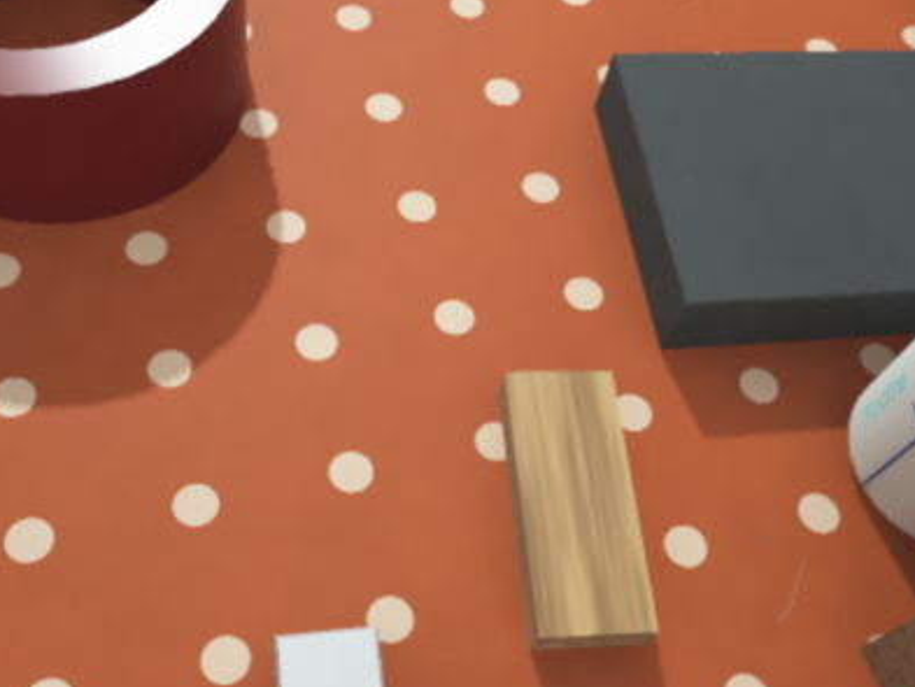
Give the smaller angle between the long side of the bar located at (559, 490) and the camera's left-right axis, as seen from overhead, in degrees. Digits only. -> 85
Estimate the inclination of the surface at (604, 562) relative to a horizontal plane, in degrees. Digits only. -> 0
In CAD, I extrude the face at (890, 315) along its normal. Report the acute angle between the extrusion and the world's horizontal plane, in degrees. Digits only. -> 0
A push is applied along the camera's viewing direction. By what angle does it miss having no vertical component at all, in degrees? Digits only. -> 58
